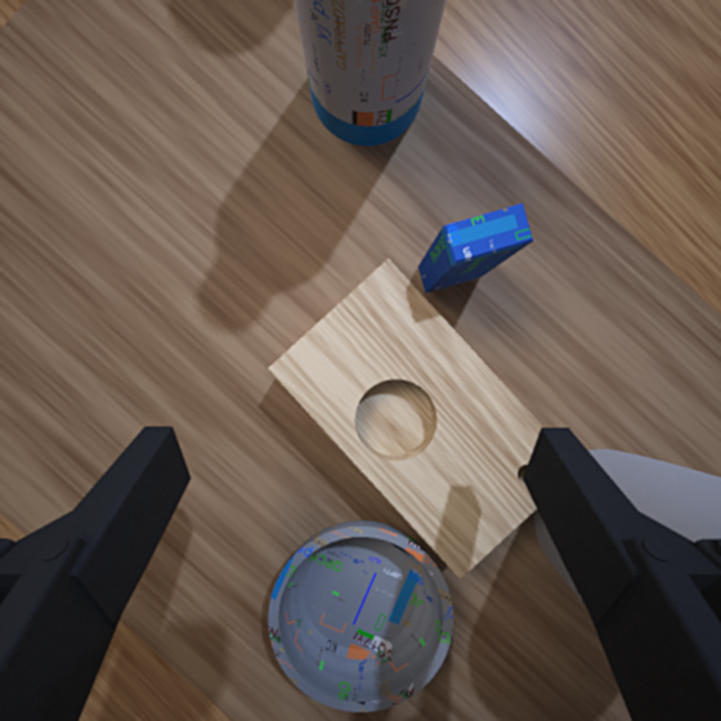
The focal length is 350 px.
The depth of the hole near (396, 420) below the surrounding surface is 1.0 centimetres.
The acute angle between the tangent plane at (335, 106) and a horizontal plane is 90 deg.
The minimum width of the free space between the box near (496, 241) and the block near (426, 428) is 0.9 centimetres.
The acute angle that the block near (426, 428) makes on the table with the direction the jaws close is 47 deg.
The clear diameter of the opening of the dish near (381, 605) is 7.1 centimetres.
